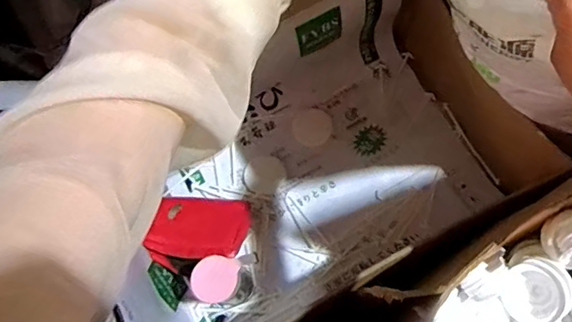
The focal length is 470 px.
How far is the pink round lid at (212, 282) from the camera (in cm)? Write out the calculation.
Endpoints: (189, 279), (239, 279)
Physical size ≈ 7.3 cm
Size in the image = 239 − 189 = 50 px
Depth = focal length × physical size ÷ size in the image = 470 × 7.3 ÷ 50 = 68.6 cm
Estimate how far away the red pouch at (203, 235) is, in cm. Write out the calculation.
Endpoints: (146, 235), (247, 235)
Physical size ≈ 18.5 cm
Size in the image = 247 − 146 = 101 px
Depth = focal length × physical size ÷ size in the image = 470 × 18.5 ÷ 101 = 86.1 cm
